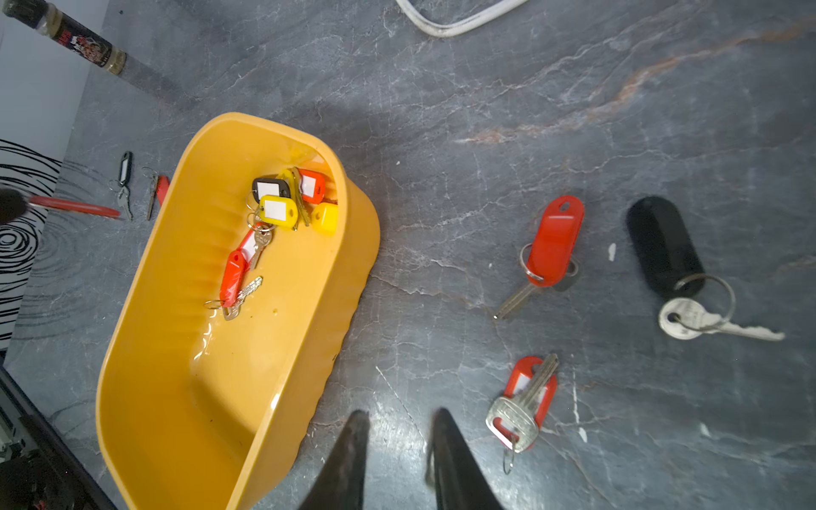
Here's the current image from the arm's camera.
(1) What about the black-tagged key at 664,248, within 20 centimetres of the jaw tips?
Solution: yes
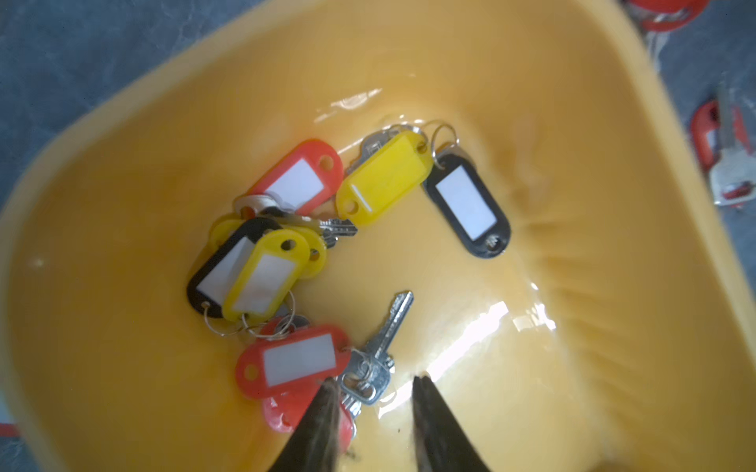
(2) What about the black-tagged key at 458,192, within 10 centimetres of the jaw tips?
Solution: yes
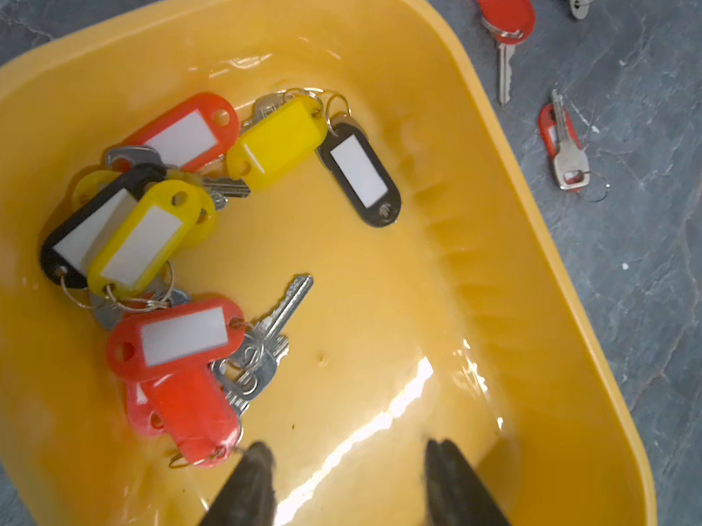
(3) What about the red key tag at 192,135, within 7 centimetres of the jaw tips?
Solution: no
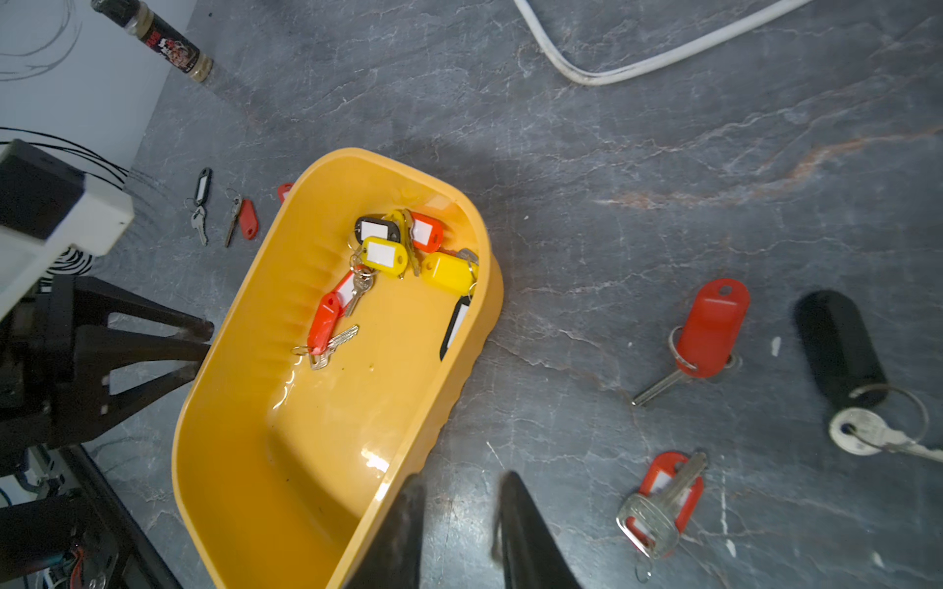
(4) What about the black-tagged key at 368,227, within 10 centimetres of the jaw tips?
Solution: no
